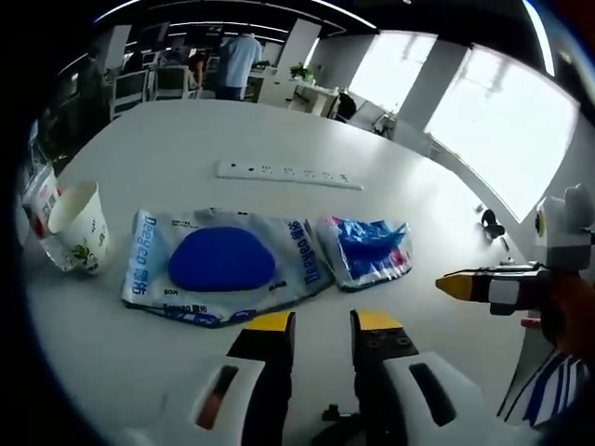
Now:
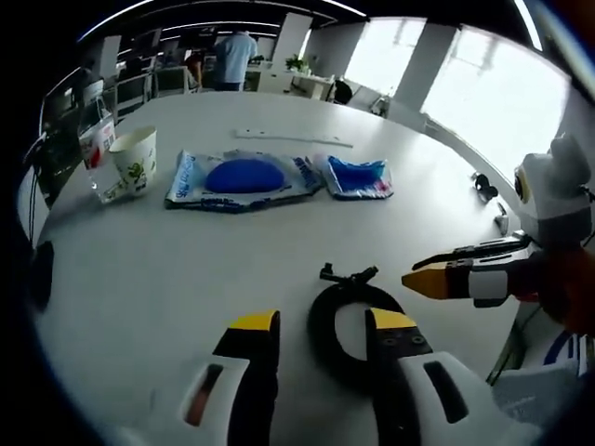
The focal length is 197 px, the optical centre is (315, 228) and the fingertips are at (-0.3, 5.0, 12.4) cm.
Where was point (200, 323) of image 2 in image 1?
out of view
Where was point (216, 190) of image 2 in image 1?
[183, 285]
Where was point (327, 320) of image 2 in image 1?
out of view
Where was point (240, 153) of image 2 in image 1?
[216, 215]
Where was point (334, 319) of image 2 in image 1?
out of view
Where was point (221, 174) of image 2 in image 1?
[190, 256]
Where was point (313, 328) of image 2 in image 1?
out of view
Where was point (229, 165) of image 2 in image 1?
[201, 239]
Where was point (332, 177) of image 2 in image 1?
[339, 256]
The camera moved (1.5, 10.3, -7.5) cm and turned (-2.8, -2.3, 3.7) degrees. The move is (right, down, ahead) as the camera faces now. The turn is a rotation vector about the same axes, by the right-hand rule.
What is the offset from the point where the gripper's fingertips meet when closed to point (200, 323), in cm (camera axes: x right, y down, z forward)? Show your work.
Match in image 1: out of view, so can't triangulate
Depth ≈ 13.0 cm
Right of the camera ≈ -9.7 cm
Down from the camera ≈ 7.9 cm
Offset = (right, down, depth) − fingertips = (-9.7, 7.9, 13.0) − (-0.3, 5.0, 12.4) = (-9.4, 2.9, 0.6) cm
Is that point where the fingertips would close? no
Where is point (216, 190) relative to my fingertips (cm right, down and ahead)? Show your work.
Match in image 1: (183, 285)
Lens distortion: too large to triangulate
Depth ≈ 22.8 cm
Right of the camera ≈ -12.9 cm
Down from the camera ≈ -5.0 cm
Offset = (right, down, depth) − fingertips = (-12.9, -5.0, 22.8) − (-0.3, 5.0, 12.4) = (-12.6, -10.0, 10.4) cm
Is that point where the fingertips would close? no
